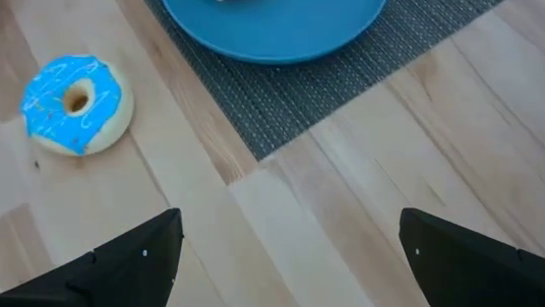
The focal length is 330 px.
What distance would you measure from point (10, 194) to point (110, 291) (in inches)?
9.94

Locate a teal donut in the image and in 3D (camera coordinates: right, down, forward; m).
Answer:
(76, 104), at (-0.154, -0.039, 0.255)

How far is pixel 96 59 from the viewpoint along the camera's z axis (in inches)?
10.02

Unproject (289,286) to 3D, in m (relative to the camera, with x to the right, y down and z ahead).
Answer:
(0.012, 0.093, 0.229)

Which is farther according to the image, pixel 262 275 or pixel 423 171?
pixel 423 171

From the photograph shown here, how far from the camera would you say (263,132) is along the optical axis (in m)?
0.266

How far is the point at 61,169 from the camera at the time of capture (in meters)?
0.255

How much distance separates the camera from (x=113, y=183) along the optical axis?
0.825 ft

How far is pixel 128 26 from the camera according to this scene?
29.8 cm

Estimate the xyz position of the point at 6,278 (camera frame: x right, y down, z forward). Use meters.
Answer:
(-0.193, 0.090, 0.228)

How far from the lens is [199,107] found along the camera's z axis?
27.3 cm

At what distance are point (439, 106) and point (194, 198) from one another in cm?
21.0

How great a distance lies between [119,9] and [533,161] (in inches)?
14.70

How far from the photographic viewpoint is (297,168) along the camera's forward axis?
0.257 metres

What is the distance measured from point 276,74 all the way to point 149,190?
0.140m

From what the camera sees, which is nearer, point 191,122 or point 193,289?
point 193,289

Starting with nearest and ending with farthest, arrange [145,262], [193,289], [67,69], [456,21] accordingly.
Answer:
[145,262] → [193,289] → [67,69] → [456,21]

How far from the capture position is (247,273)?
231 millimetres
